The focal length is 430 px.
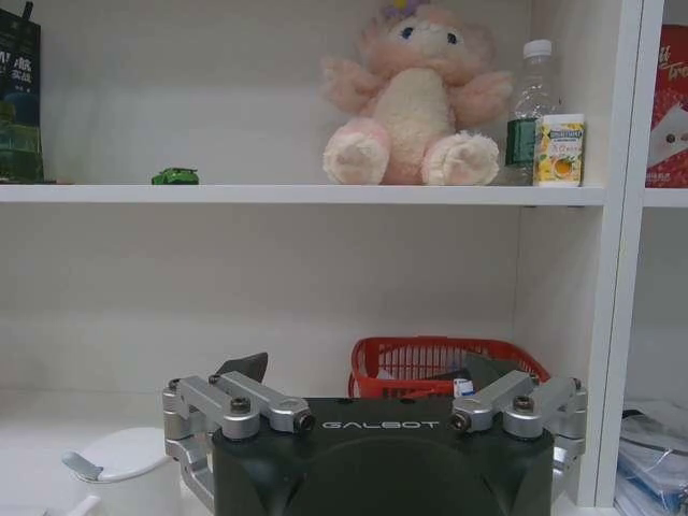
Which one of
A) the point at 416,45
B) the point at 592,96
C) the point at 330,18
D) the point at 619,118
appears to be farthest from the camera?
the point at 330,18

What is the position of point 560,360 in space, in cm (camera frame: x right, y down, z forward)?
(26.2, 11.8, 51.3)

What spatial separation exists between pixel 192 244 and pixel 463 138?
0.465 m

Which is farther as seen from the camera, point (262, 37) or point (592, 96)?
point (262, 37)

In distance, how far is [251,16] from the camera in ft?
2.111

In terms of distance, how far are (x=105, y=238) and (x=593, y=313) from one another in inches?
28.34

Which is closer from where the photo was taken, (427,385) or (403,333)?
(427,385)

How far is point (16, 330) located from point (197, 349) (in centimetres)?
32.7

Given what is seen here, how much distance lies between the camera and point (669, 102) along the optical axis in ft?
1.825

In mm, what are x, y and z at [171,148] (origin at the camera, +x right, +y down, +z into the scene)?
(-280, -185, 678)

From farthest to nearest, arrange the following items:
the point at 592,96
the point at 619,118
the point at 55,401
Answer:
the point at 55,401 > the point at 592,96 > the point at 619,118

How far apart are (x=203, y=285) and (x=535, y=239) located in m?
0.524

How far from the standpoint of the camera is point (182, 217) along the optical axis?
27.28 inches

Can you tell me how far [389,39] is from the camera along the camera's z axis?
21.86 inches

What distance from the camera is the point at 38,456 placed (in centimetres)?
55.5

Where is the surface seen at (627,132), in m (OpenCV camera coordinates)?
(0.277, -0.129, 0.411)

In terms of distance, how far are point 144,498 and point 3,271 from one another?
22.64 inches

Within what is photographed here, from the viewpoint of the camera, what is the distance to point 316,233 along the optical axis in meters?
0.683

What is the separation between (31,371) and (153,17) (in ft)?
2.092

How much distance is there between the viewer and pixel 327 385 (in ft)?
2.337

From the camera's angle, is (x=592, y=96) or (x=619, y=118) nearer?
(x=619, y=118)

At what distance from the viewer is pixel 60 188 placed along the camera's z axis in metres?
0.449

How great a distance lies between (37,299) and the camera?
0.728m
